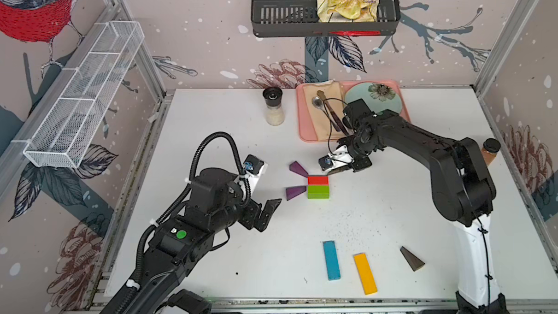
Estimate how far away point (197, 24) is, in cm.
106.4
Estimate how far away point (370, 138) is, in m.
0.789
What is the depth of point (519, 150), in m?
1.062
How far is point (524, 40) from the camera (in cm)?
103.1
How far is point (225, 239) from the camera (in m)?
0.679
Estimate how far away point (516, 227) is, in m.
0.931
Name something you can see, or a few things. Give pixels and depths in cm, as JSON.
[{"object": "brown triangle block", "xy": [415, 263], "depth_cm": 82.3}, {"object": "yellow long block", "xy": [367, 278], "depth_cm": 81.6}, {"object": "teal long block", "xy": [333, 270], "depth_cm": 82.5}, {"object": "green rectangular block", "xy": [314, 192], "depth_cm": 96.0}, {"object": "brown spice bottle black cap", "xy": [490, 145], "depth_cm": 95.4}, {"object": "beige cloth napkin", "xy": [324, 128], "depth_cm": 110.7}]
